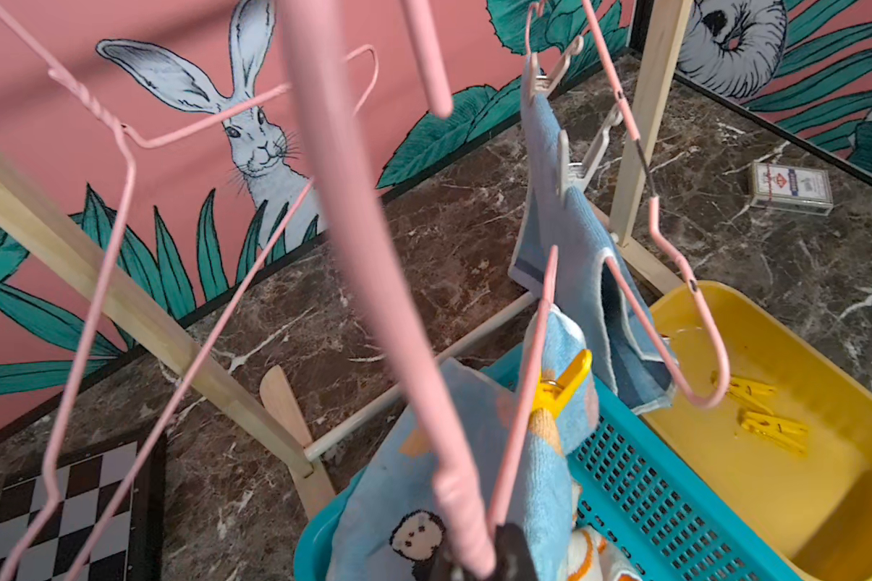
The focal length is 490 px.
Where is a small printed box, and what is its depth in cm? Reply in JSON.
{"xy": [786, 187], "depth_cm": 60.8}
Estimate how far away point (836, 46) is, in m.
0.65
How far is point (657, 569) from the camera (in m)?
0.40
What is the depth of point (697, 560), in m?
0.36
